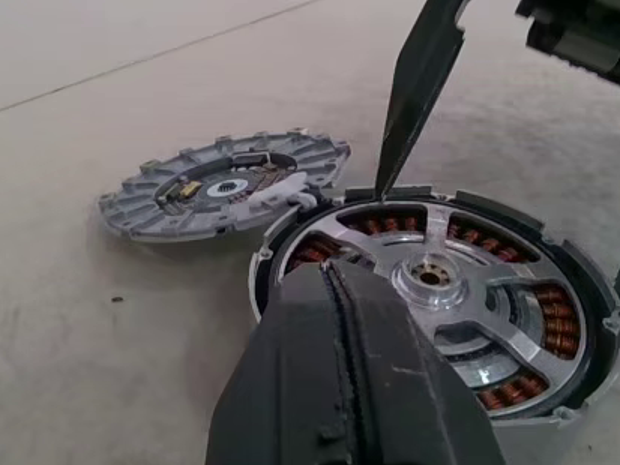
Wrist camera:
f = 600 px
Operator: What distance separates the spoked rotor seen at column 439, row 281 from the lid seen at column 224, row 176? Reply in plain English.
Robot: Somewhere around 98 millimeters.
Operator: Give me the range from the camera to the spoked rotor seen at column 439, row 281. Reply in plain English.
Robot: Depth: 155 millimeters.
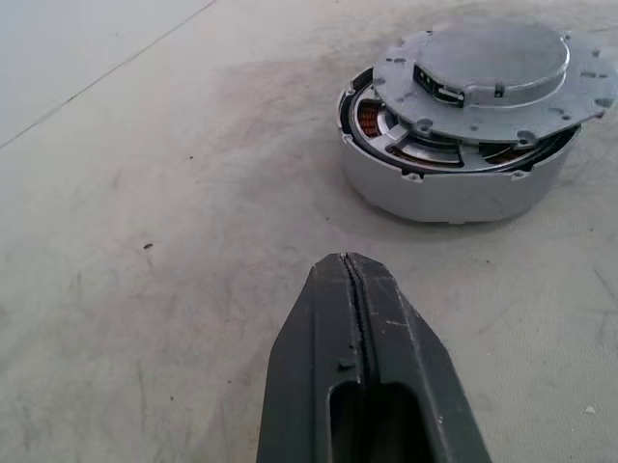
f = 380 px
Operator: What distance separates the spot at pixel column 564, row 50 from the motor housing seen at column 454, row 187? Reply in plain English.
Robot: Somewhere around 60 millimeters.
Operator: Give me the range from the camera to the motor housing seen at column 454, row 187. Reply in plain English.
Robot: Depth: 119 millimeters.
